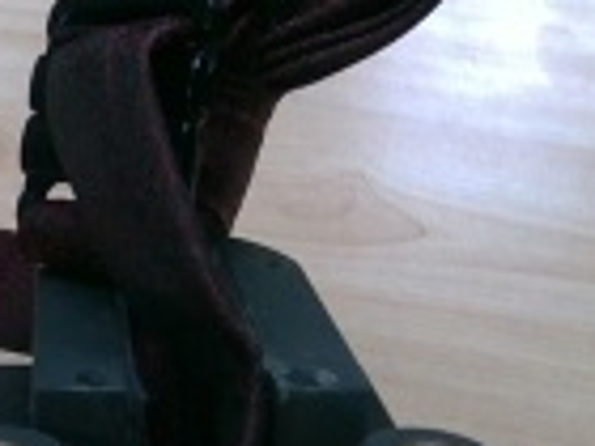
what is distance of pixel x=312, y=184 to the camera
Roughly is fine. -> Close to 0.27 m.
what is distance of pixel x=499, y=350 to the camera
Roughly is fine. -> Close to 0.24 m.
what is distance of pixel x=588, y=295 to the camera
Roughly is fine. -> Close to 0.25 m.
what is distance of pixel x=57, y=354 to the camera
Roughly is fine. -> Close to 0.08 m.
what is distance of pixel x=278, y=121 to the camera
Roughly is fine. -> Close to 0.28 m.
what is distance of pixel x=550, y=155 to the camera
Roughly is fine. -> Close to 0.28 m.
